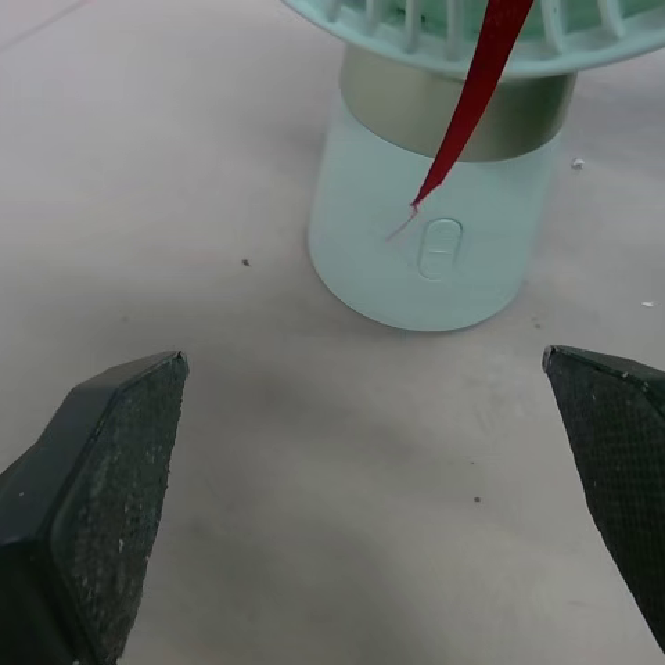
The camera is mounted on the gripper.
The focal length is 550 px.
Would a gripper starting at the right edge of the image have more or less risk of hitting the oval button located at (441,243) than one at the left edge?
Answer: more
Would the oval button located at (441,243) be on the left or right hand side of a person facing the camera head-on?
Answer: left
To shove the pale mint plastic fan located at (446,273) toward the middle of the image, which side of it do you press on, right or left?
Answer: right
